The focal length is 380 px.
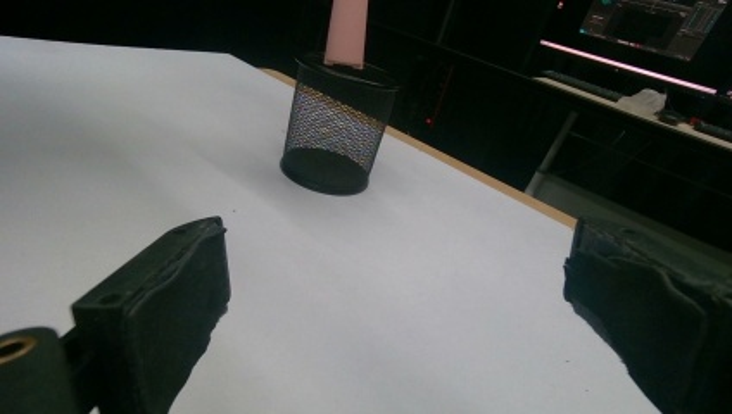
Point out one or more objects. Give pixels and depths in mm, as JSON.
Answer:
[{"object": "pink handle", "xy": [346, 30], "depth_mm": 280}, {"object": "cup", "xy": [335, 135], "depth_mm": 294}]

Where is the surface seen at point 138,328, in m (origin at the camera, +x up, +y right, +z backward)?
(-0.018, -0.034, -0.056)

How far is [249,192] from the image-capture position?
0.286 metres

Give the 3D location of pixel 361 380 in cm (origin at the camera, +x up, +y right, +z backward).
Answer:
(-8.0, -0.1, -17.3)

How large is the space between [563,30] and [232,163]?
5.114 feet

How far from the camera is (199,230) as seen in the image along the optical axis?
8.0cm

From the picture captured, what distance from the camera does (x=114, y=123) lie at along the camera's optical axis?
32.1 centimetres

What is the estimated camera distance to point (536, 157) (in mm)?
1632

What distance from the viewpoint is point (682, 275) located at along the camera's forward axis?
63mm

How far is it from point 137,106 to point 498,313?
1.221ft

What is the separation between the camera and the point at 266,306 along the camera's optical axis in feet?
0.639

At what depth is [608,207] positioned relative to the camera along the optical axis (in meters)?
1.521

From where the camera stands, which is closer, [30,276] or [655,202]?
[30,276]

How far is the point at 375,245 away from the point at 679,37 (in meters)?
1.576

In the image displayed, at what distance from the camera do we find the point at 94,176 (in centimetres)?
24.9

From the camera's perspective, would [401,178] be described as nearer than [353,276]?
No

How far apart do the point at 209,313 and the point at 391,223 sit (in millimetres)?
233

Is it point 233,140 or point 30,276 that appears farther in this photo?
point 233,140
